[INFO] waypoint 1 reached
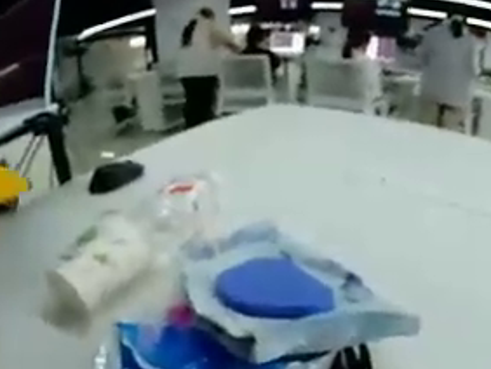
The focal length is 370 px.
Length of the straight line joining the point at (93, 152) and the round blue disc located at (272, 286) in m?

3.8 m.

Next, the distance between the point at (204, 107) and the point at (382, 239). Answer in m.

3.1 m.

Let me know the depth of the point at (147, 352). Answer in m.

0.2 m.

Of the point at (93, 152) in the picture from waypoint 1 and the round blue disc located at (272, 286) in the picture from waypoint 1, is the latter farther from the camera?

No.

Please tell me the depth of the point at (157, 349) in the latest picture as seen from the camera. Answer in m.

0.2 m.

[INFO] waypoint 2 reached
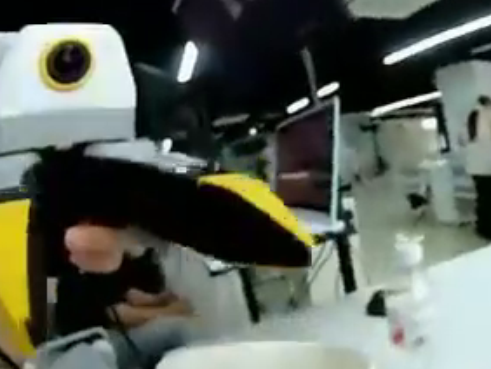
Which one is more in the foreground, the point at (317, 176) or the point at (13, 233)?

The point at (13, 233).

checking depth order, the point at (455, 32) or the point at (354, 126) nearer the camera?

The point at (455, 32).

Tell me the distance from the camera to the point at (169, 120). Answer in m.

1.7 m.

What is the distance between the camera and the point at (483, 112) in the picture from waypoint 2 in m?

2.8 m.

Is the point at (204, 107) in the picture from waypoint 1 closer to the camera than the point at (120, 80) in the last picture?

No.

